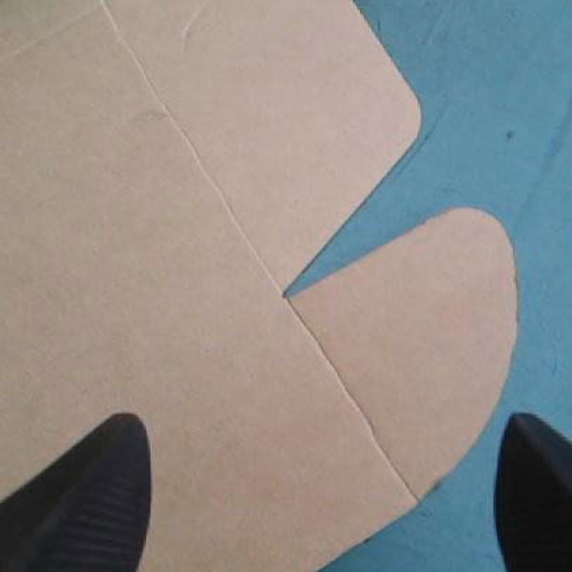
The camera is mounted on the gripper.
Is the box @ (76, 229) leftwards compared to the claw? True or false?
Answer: True
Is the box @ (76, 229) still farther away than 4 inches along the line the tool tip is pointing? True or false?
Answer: True
